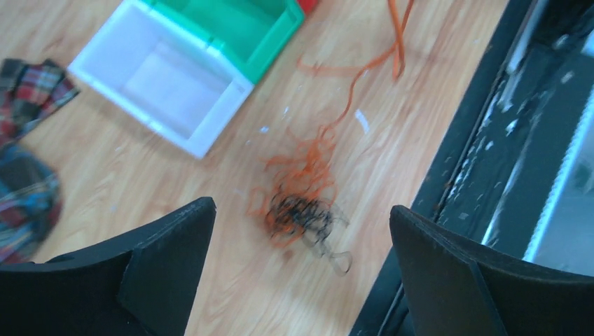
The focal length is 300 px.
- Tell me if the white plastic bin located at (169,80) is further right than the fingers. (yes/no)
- No
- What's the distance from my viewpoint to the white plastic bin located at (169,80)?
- 43.2 cm
